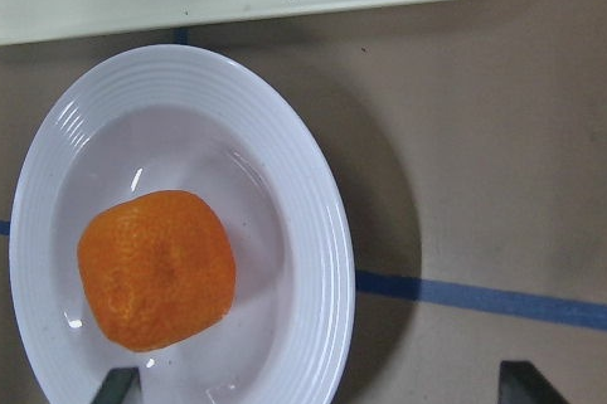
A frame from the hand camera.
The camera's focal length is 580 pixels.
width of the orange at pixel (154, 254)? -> 6.7cm
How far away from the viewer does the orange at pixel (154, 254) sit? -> 24.9cm
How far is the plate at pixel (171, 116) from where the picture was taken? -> 29.7cm
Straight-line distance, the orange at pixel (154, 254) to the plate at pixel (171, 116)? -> 7.9cm
